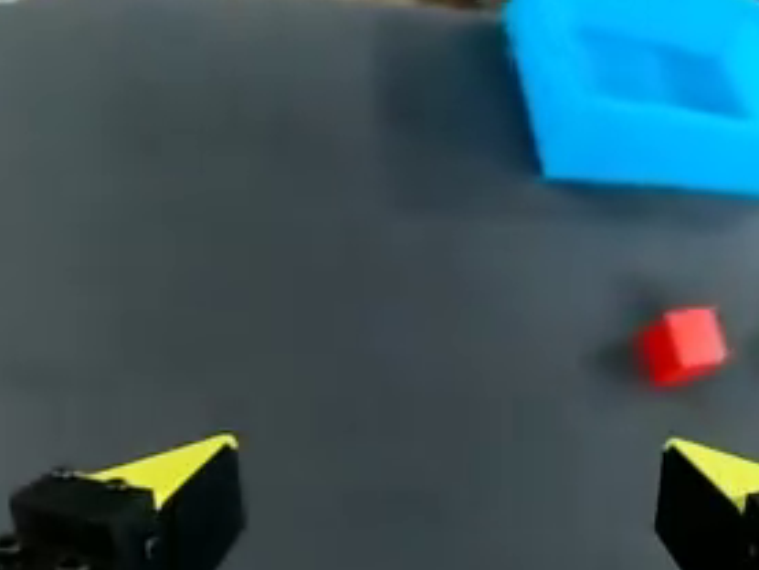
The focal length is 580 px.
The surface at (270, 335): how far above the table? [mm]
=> It's 0 millimeters up.
